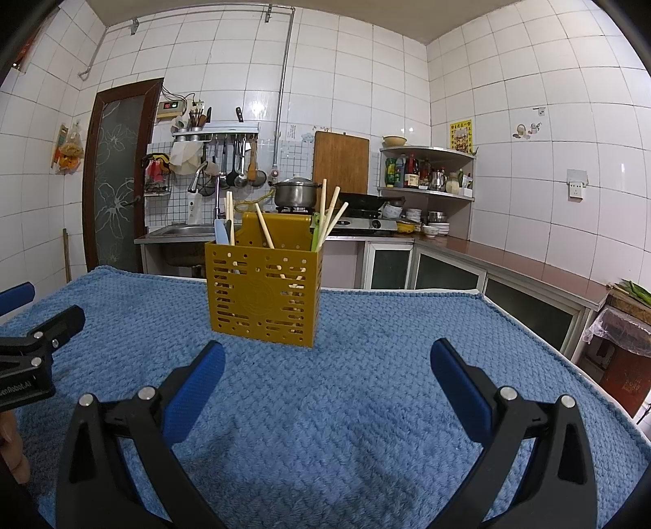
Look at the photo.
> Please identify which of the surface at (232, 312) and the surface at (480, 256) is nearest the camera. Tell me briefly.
The surface at (232, 312) is nearer.
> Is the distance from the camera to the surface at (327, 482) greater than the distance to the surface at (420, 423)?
No
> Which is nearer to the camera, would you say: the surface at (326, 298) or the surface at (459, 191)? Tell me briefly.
It's the surface at (326, 298).
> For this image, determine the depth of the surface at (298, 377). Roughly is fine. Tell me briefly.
It's 26cm away.
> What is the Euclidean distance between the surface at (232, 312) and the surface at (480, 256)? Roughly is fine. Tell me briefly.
Just about 111cm.
